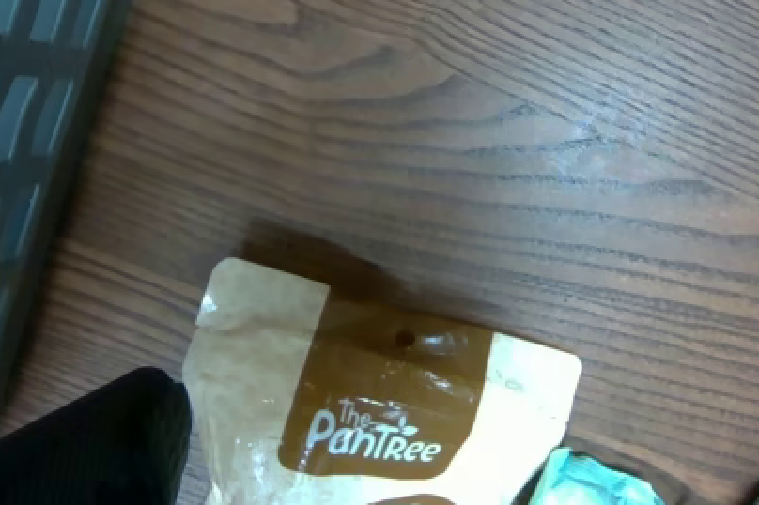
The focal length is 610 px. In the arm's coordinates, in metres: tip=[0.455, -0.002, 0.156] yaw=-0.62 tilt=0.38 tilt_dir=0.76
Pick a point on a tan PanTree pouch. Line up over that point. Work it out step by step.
Tan PanTree pouch: at (382, 412)
Spot straight below the gripper: (436, 238)
Offset right in the picture ≈ -0.021 m
Offset up in the picture ≈ -0.060 m
Picture right, in the arm's axes = (cos(yaw), sin(yaw)) = (cos(-0.62), sin(-0.62)) = (0.814, -0.581)
Picture up, in the arm's axes = (-sin(yaw), cos(yaw)) = (0.581, 0.814)
Move = offset right × picture right + offset up × picture up = -0.021 × (0.814, -0.581) + (-0.060) × (0.581, 0.814) = (-0.052, -0.037) m
Target = tip + move = (0.455, -0.002) + (-0.052, -0.037) = (0.403, -0.039) m
Distance to move = √((-0.052)² + (-0.037)²) = 0.064 m
Lined up before the move (within 0.02 m)? 0.064 ≥ 0.02, so no
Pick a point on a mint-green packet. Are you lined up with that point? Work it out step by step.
Mint-green packet: at (587, 494)
Spot straight below the gripper: (436, 238)
Offset right in the picture ≈ 0.063 m
Offset up in the picture ≈ -0.106 m
Picture right, in the arm's axes = (cos(yaw), sin(yaw)) = (cos(-0.62), sin(-0.62)) = (0.814, -0.581)
Picture up, in the arm's axes = (-sin(yaw), cos(yaw)) = (0.581, 0.814)
Move = offset right × picture right + offset up × picture up = 0.063 × (0.814, -0.581) + (-0.106) × (0.581, 0.814) = (-0.010, -0.123) m
Target = tip + move = (0.455, -0.002) + (-0.010, -0.123) = (0.445, -0.125) m
Distance to move = √((-0.010)² + (-0.123)²) = 0.123 m
Lined up (within 0.02 m)? 0.123 ≥ 0.02, so no
